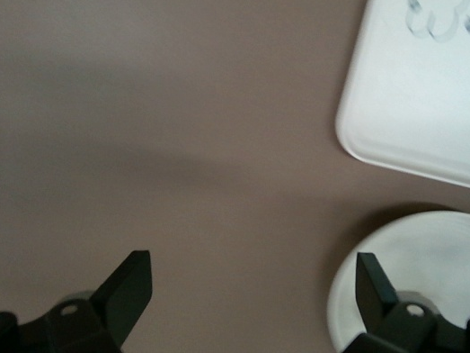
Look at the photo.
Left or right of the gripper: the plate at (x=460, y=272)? Right.
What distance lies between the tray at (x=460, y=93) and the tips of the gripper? ~24.3 centimeters.
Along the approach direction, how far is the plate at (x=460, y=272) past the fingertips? ~15.7 centimeters.
